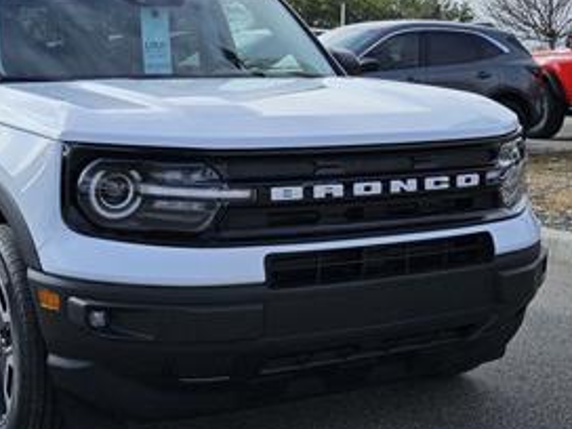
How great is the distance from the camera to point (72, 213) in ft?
10.2

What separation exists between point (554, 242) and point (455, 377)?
287 centimetres

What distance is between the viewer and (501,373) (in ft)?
15.0

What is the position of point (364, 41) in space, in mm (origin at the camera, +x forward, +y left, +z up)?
(11623, -904, 1995)

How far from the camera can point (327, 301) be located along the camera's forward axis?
3110mm

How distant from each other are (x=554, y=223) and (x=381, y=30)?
4758 millimetres

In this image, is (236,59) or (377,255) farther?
(236,59)

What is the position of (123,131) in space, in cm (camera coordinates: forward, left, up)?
(308, 50, 25)

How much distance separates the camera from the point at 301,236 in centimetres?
316

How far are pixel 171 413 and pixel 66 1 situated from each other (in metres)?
1.98

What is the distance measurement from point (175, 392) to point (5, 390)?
79cm

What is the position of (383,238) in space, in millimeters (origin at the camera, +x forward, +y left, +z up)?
(3268, -311, -75)

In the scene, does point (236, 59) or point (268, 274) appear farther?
point (236, 59)

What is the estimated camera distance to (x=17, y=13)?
418 centimetres

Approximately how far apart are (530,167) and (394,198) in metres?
7.69

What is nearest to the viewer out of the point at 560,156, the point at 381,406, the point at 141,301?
the point at 141,301

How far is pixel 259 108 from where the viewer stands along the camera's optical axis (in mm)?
3400

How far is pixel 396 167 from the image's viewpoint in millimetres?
3349

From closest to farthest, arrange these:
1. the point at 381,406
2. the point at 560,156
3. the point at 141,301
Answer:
the point at 141,301, the point at 381,406, the point at 560,156

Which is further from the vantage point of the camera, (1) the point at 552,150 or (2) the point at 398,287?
(1) the point at 552,150

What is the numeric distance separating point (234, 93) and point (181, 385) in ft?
3.78

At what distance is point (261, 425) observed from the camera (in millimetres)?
3941

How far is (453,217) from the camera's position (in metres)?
3.49
